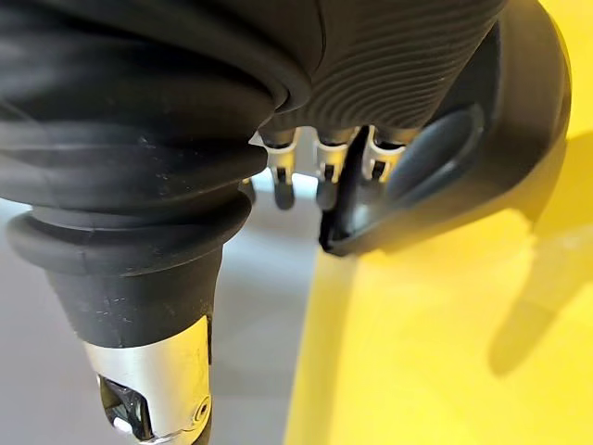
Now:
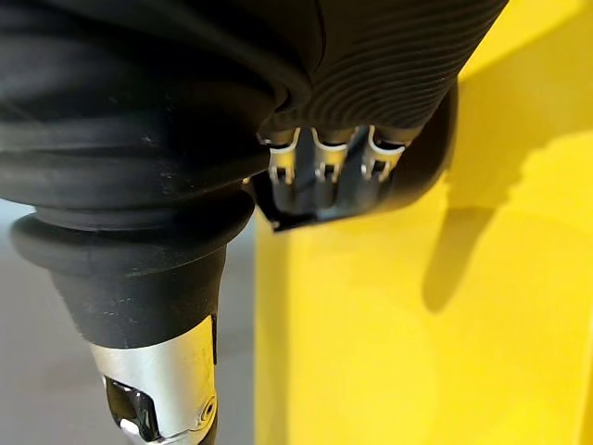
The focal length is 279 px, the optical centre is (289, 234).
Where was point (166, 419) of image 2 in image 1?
moved
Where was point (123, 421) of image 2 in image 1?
on the gripper
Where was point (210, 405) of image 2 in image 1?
on the gripper
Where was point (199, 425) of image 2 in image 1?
on the gripper
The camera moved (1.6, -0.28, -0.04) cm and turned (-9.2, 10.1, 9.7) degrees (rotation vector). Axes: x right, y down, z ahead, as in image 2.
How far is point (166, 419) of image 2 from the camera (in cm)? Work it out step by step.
Match in image 1: it moved, so can't triangulate
Depth by eye ≈ 8.2 cm
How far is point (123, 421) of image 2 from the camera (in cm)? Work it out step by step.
Match in image 1: it moves with the camera, so can't triangulate
Depth by eye ≈ 8.1 cm
